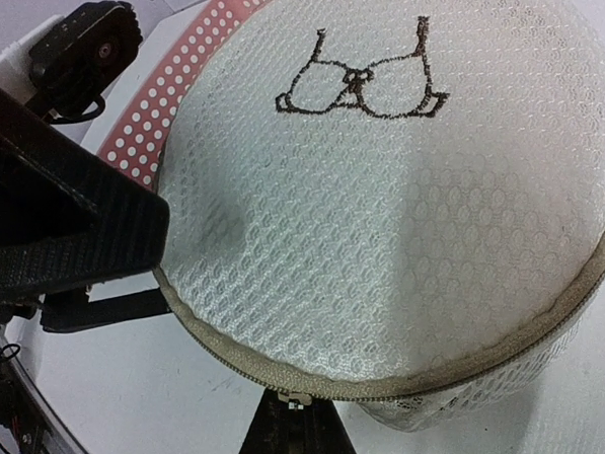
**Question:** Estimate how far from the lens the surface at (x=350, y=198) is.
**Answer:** 8.2cm

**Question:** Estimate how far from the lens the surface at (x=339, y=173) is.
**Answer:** 8.5cm

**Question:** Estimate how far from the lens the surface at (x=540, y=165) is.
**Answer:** 6.2cm

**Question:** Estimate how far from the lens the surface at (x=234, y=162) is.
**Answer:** 10.1cm

